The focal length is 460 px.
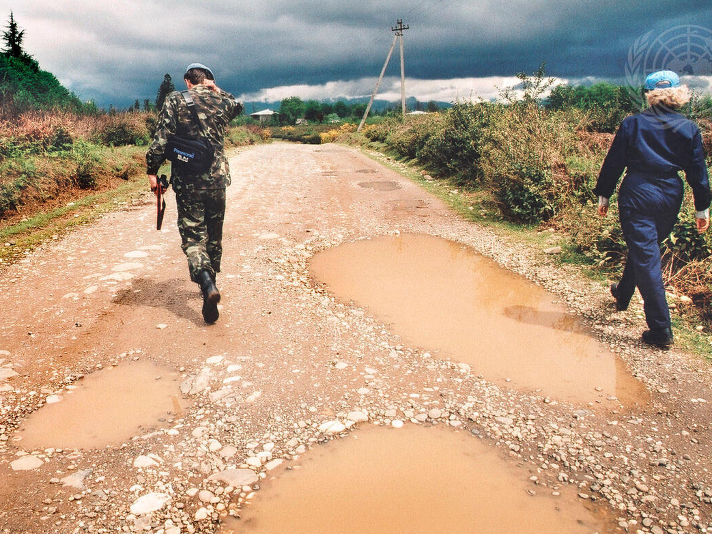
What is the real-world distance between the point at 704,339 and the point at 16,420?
4824 millimetres

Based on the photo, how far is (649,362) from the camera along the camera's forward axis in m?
3.36

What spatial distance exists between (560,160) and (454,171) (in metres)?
4.37

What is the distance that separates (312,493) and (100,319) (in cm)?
264

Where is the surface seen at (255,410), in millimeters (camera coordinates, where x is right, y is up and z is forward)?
(-589, -840, 2734)

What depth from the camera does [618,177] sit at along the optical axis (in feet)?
12.6

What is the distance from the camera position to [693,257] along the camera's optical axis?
15.6ft

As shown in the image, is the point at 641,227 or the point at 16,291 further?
the point at 16,291

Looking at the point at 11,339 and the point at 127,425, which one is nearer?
the point at 127,425

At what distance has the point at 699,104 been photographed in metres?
9.50

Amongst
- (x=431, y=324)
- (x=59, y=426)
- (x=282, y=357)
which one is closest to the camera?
(x=59, y=426)

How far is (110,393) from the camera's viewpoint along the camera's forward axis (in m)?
2.91

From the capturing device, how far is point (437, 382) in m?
3.08

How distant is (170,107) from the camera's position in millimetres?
3744

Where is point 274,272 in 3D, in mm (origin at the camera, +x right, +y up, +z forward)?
(-872, -62, 4997)

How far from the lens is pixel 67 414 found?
270 cm

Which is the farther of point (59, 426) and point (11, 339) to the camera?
point (11, 339)

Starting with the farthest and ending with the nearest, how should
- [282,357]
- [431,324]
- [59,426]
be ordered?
[431,324] → [282,357] → [59,426]

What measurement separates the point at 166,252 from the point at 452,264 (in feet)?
11.3

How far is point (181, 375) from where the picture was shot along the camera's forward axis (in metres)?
3.10

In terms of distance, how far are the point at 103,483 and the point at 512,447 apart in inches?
80.2

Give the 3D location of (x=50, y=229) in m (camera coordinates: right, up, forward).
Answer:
(-4.23, 0.52, 6.48)

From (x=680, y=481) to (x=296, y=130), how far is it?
167ft
